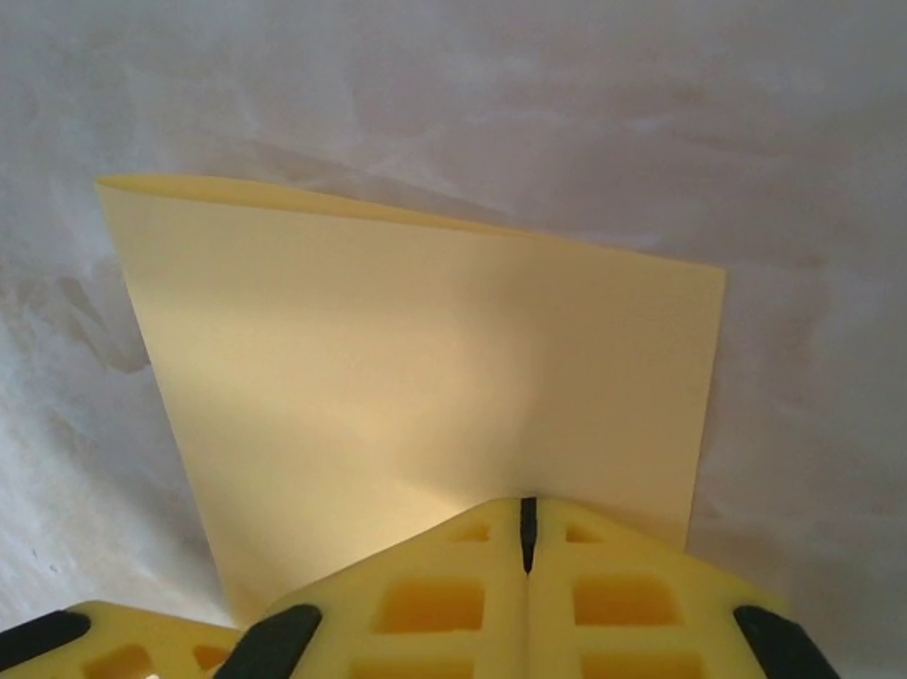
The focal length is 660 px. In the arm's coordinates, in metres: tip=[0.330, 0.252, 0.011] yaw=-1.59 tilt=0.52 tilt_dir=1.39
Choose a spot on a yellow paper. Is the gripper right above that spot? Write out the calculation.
Yellow paper: pixel (377, 371)
Where the gripper would land: (536, 527)
Error right in the image ≈ -0.023 m
Error up in the image ≈ 0.022 m
Image right, in the arm's axes = (cos(yaw), sin(yaw)) = (cos(-1.59), sin(-1.59)) = (-0.019, -1.000)
Image up, in the arm's axes = (-sin(yaw), cos(yaw)) = (1.000, -0.019)
Move = error right · image right + error up · image up = -0.023 · (-0.019, -1.000) + 0.022 · (1.000, -0.019) = (0.022, 0.023) m
Target = tip + move = (0.330, 0.252) + (0.022, 0.023) = (0.352, 0.275) m
Distance to move = √(0.022² + 0.023²) = 0.032 m
Lined up (within 0.02 m)? 0.032 ≥ 0.02, so no
